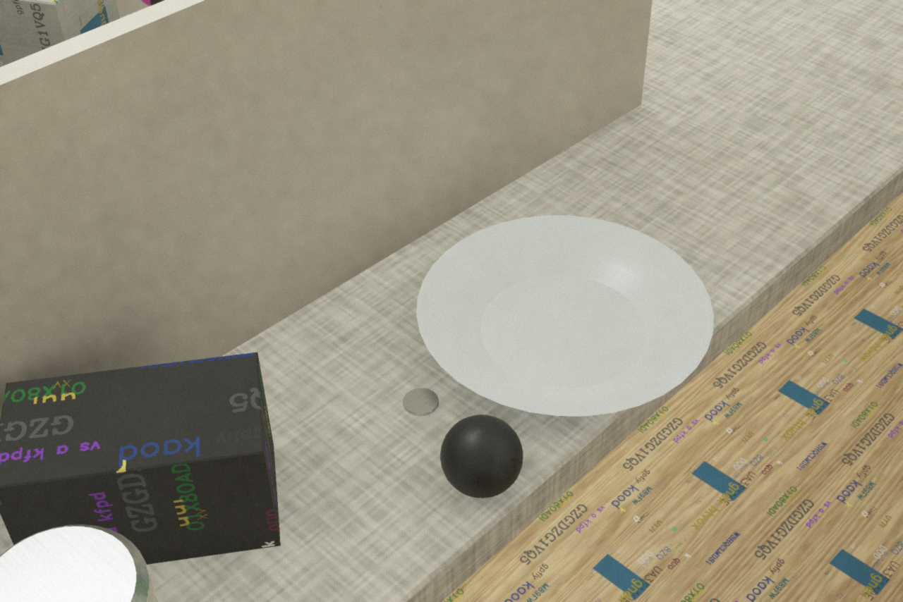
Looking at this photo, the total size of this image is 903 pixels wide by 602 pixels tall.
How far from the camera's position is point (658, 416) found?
177.4 centimetres

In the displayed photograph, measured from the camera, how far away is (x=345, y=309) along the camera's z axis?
0.73m

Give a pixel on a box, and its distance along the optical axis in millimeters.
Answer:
[144, 457], 554 millimeters

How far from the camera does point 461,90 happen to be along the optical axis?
74.0cm

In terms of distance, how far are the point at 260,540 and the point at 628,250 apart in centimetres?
29.5

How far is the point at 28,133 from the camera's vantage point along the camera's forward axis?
540 millimetres

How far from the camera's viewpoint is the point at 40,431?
56.7cm

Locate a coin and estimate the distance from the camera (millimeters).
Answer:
(420, 402), 673 millimeters

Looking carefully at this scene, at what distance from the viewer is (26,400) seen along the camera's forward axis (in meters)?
0.58

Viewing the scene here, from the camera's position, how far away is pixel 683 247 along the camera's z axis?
2.538 ft

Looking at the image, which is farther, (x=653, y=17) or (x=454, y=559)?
(x=653, y=17)

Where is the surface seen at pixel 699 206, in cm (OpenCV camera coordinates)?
(16.6, -6.4, 80.5)

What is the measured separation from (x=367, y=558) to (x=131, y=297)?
0.609ft

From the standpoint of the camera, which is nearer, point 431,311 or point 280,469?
point 280,469

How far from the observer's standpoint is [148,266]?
630mm

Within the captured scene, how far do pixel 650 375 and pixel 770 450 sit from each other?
44.10 inches

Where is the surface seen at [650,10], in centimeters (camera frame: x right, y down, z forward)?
(14.0, -20.4, 84.4)

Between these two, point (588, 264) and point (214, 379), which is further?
point (588, 264)

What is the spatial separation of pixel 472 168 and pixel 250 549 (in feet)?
1.00
